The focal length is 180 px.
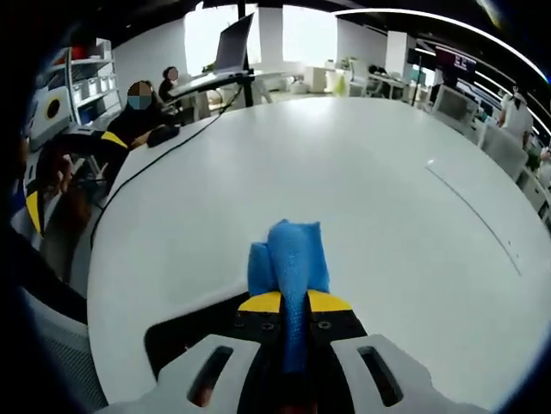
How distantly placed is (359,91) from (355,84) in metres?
0.17

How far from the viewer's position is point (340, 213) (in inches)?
7.42

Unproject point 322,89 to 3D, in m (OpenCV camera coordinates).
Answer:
(0.868, -2.984, 3.675)

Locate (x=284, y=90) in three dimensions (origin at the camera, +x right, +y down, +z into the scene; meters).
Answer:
(-0.060, -3.122, 3.950)

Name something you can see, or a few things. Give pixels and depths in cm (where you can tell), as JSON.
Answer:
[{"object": "cloth", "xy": [291, 258], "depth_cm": 11.8}, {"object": "monitor", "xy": [232, 41]}, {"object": "cable", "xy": [179, 145]}, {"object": "seated person", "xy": [138, 117]}]

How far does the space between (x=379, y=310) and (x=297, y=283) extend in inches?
3.08

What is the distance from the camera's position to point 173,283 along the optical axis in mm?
136

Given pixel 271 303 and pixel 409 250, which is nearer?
pixel 271 303

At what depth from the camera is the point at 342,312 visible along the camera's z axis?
0.252 feet

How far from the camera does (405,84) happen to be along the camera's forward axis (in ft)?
7.97

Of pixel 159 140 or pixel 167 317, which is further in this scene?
pixel 159 140

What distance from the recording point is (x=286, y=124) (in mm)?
361

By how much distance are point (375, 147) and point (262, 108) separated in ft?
1.12

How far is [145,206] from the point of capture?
0.679 feet

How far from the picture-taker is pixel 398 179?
0.23m

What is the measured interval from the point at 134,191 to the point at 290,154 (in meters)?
0.28

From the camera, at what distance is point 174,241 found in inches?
6.62

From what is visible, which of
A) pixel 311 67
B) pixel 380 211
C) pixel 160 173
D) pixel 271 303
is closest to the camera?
pixel 271 303
